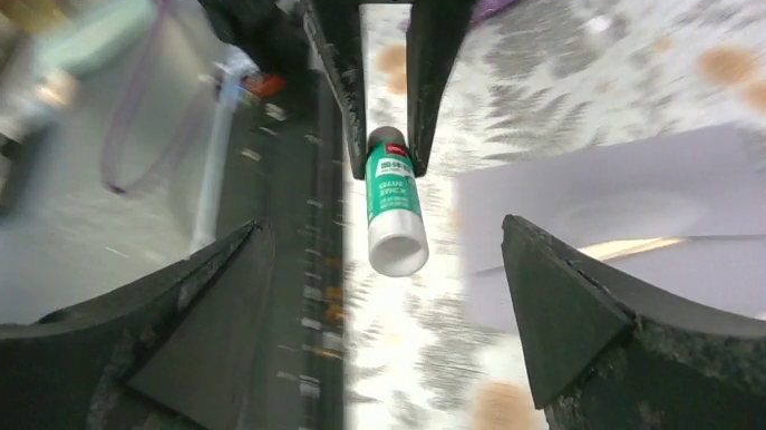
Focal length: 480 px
**How far sideways must you move the gripper to be aligned with the glue stick?**
right 0.3 cm

**Left or right: which way must the jaws travel to line up with the envelope at pixel [671, 193]?**
right

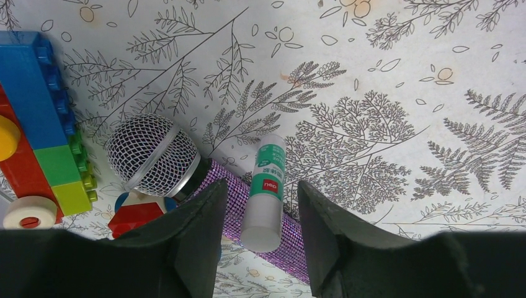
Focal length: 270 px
**How far sideways must you move the gripper to be aligned with the glittery purple microphone at pixel [157, 164]?**
left 5.9 cm

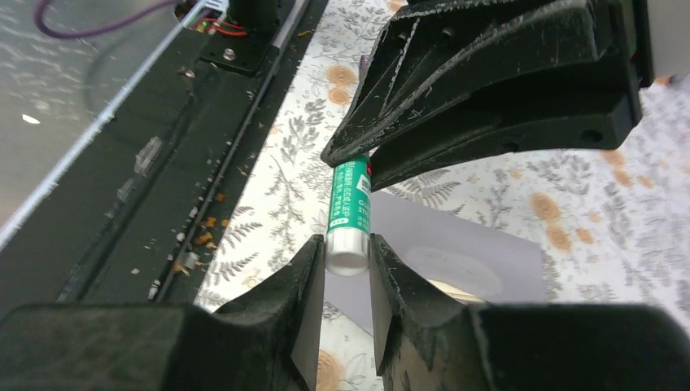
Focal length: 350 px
**How far sideways must you move the gripper to be aligned with the glue stick?**
right 0.2 cm

